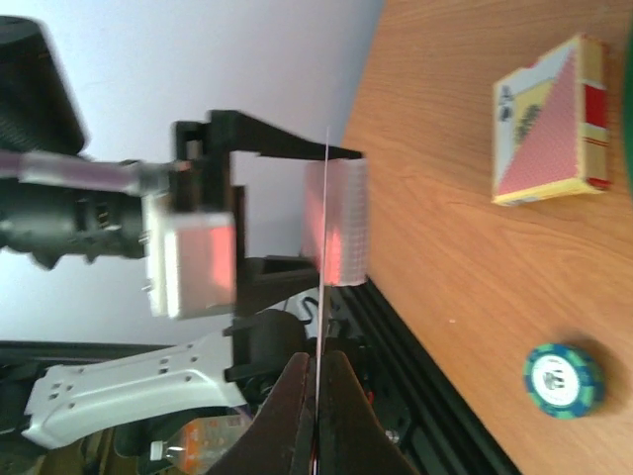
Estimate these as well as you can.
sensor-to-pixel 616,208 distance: 21.2 centimeters
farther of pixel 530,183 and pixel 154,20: pixel 154,20
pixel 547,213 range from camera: 25.0 centimeters
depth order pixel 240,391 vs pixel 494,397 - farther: pixel 240,391
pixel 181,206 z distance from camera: 14.3 centimeters
